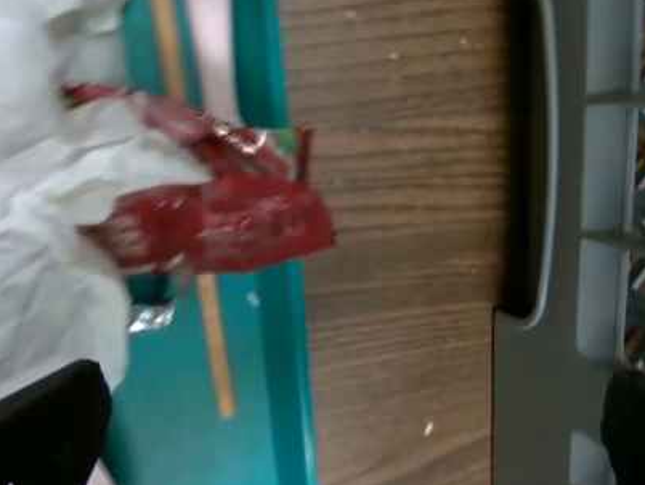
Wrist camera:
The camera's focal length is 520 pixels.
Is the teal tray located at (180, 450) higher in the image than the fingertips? no
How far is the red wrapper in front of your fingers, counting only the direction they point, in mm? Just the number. 79
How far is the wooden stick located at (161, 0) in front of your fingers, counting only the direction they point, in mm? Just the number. 125
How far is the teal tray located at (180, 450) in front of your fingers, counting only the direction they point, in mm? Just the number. 79
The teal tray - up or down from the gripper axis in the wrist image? down
